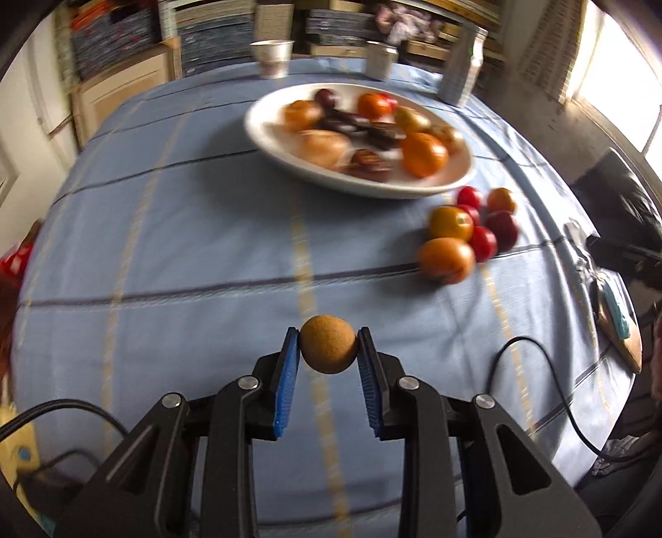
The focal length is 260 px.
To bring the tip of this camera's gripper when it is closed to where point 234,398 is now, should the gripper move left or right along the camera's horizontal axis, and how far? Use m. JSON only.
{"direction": "left", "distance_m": 0.029}

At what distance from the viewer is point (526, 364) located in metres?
0.15

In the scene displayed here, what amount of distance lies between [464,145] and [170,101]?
51.3cm

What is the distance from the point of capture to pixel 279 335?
0.15 m

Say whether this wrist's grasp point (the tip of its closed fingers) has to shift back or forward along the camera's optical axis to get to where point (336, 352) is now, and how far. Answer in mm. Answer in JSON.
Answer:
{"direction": "back", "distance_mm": 25}

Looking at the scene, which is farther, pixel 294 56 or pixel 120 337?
pixel 294 56

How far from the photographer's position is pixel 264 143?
7.59 inches

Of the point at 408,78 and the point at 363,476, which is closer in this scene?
the point at 363,476

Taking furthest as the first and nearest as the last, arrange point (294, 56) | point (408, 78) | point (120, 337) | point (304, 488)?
point (294, 56) > point (408, 78) > point (120, 337) > point (304, 488)

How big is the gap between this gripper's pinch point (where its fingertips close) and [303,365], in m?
0.03

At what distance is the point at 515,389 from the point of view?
0.467 ft

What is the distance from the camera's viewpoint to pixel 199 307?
6.24 inches

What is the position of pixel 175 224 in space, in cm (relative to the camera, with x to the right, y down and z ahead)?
(-13.2, -4.2, 19.1)

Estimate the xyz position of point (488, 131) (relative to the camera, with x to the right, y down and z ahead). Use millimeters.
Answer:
(316, -278, 368)

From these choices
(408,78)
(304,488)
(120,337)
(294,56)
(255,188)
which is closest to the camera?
(304,488)

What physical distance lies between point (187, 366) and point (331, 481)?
113mm

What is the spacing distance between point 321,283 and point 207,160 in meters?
0.19

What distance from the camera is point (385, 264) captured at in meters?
0.19

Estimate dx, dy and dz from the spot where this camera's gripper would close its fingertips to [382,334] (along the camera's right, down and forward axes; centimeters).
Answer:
(3.7, 0.6, 3.1)

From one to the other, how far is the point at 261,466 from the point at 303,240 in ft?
0.53

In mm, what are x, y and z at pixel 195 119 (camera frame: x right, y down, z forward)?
(-195, -227, 290)

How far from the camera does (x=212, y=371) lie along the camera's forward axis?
139mm

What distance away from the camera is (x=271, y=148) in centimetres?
18.9

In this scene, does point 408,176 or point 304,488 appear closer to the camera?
point 304,488

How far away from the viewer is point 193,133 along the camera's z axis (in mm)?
269

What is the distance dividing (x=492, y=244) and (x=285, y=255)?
0.17m

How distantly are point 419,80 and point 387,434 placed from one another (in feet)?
2.33
